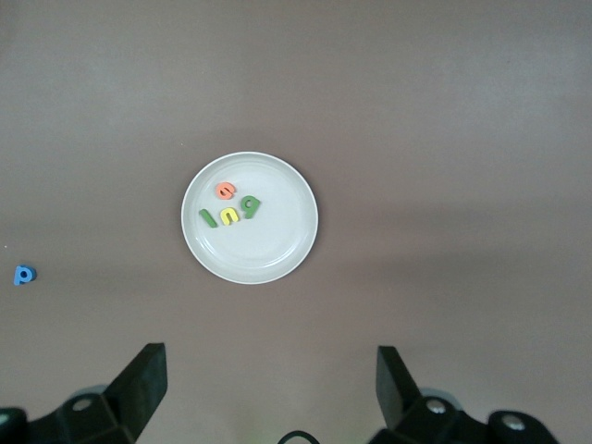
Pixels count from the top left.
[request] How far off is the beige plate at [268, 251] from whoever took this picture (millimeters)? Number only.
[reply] 555
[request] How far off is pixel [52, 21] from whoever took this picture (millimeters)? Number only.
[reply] 479
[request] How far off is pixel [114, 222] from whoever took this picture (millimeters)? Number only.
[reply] 546
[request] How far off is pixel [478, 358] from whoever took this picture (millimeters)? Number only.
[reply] 611
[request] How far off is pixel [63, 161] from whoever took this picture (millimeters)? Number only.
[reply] 522
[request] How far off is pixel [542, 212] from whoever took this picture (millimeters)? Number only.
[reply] 553
